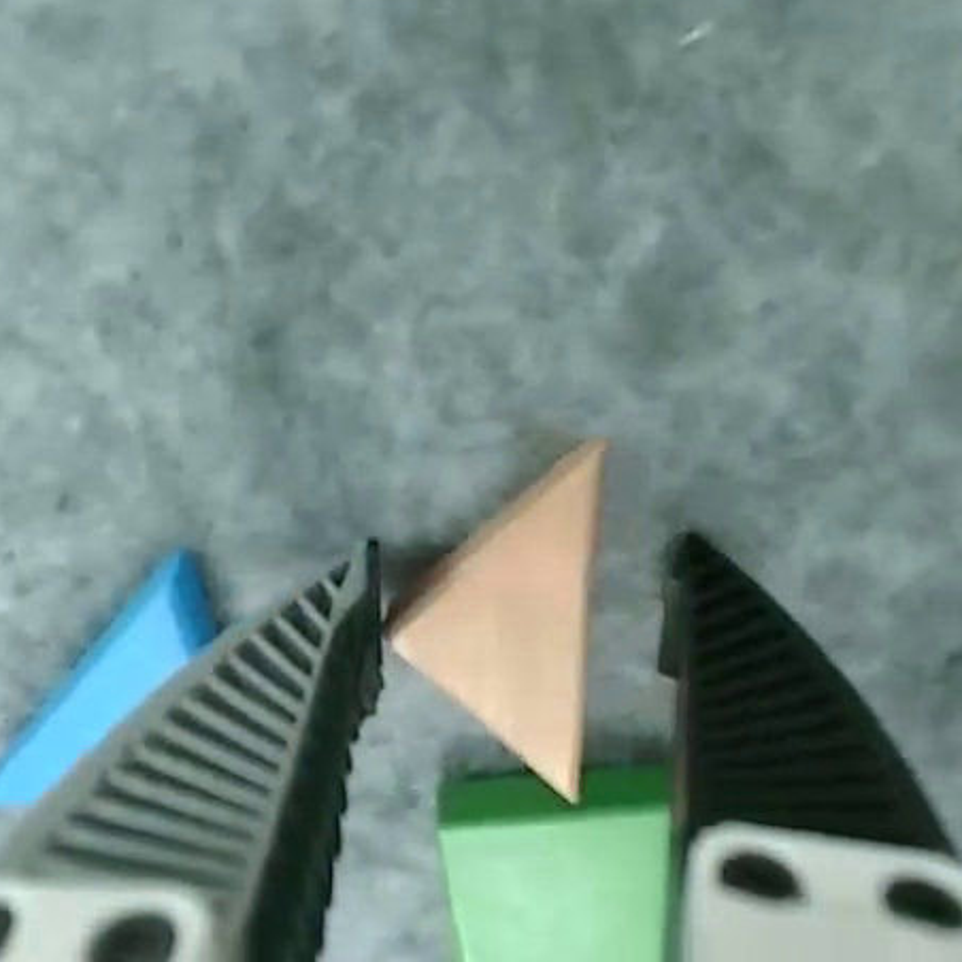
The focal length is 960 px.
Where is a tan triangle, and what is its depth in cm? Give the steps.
Pixel: (507, 624)
Edges: (392, 605), (585, 620)
Size in the image = sqrt((585 - 392)^2 + (620 - 605)^2) = 194 px
Physical size ≈ 2.4 cm
Depth = focal length * physical size / size in the image = 960 * 2.4 / 194 = 11.9 cm
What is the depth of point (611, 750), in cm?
13.1
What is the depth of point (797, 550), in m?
0.118
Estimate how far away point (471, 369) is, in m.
0.106
